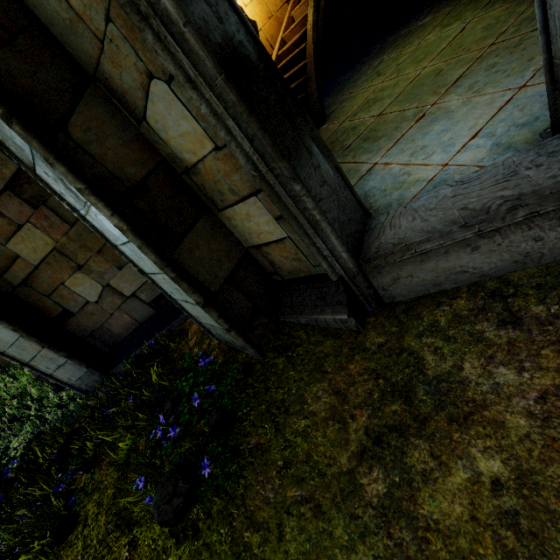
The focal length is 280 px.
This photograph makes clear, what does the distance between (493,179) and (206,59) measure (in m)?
2.11

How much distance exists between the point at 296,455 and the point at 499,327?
170 centimetres

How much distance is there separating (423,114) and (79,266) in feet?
18.2

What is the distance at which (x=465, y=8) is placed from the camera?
5277 mm

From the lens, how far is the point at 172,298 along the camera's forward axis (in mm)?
3113

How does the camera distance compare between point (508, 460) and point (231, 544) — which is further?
point (231, 544)

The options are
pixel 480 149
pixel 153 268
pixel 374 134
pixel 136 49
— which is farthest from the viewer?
pixel 374 134

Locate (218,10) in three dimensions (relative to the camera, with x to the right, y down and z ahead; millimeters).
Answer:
(-370, -1618, 1679)

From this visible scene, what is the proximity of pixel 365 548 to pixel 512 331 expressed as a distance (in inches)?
63.2

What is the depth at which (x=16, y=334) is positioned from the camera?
173 inches

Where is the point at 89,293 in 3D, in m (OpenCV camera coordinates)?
(-3.16, 0.23, 4.65)

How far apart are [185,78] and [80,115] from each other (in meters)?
0.93

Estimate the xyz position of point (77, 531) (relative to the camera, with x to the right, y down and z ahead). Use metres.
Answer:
(-2.13, 2.64, 2.94)

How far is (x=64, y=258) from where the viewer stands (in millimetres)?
4305

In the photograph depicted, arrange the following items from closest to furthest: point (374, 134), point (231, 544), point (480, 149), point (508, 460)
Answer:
point (508, 460), point (231, 544), point (480, 149), point (374, 134)

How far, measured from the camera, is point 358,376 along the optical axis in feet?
7.53

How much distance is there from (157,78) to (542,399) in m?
2.97

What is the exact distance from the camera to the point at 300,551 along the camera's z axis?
5.53 ft

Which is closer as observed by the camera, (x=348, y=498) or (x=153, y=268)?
(x=348, y=498)

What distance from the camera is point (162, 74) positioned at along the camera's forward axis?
68.9 inches

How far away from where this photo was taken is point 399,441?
71.8 inches

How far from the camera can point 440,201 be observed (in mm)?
2277

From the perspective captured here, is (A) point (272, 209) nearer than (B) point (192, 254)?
Yes
